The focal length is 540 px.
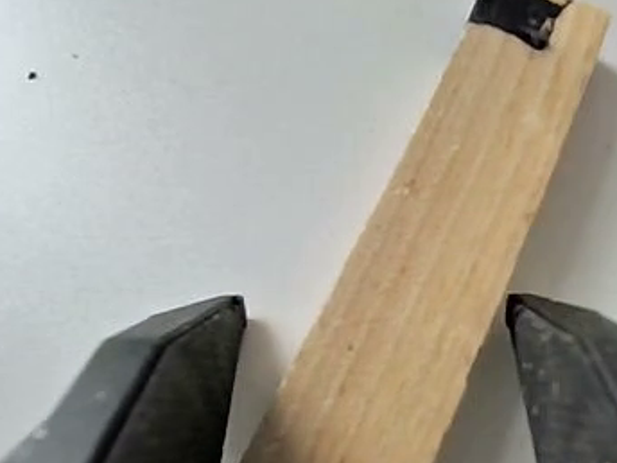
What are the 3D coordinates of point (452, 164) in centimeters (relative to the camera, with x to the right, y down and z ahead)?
(2.7, -1.3, 10.0)

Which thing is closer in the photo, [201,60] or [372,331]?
[372,331]

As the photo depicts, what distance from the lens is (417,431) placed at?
0.081 metres

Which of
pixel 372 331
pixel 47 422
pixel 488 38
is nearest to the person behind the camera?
pixel 47 422

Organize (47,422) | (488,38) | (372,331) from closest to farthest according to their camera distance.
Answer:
(47,422)
(372,331)
(488,38)

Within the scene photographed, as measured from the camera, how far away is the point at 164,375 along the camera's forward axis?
0.072 meters

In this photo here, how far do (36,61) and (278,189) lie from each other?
0.060 meters

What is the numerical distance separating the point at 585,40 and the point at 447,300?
62 millimetres

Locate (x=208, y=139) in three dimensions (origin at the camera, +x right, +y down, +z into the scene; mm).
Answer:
(-20, -19, 120)

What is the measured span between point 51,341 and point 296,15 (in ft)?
0.280

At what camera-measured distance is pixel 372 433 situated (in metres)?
0.082

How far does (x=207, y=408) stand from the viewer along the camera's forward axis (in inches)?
3.25

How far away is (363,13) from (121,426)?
0.338 feet

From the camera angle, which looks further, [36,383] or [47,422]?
[36,383]

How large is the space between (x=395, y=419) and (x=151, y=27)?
10.0 cm

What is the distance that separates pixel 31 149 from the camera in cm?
12.3

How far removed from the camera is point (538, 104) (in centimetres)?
10.3

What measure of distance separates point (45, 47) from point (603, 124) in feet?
0.405

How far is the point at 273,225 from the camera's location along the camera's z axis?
11.2 cm

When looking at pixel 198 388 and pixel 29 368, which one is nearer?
pixel 198 388

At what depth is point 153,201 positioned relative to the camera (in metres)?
0.116

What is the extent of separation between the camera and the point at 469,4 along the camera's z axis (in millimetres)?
129

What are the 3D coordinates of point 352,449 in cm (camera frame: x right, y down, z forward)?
(0.7, 3.4, 8.1)
